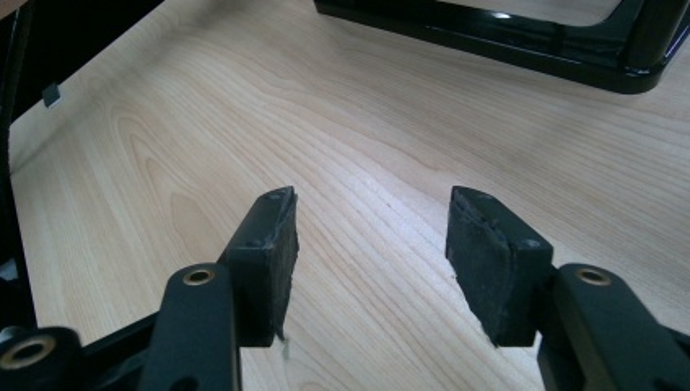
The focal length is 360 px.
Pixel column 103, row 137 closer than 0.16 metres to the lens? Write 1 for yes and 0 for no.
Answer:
0
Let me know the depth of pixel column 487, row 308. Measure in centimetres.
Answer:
8.1 centimetres
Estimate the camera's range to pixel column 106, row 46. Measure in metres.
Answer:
0.487 metres
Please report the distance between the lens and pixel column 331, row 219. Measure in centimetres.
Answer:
21.0 centimetres
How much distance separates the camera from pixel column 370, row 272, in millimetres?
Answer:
185 millimetres
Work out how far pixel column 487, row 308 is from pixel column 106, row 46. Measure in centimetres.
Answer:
59.2 centimetres
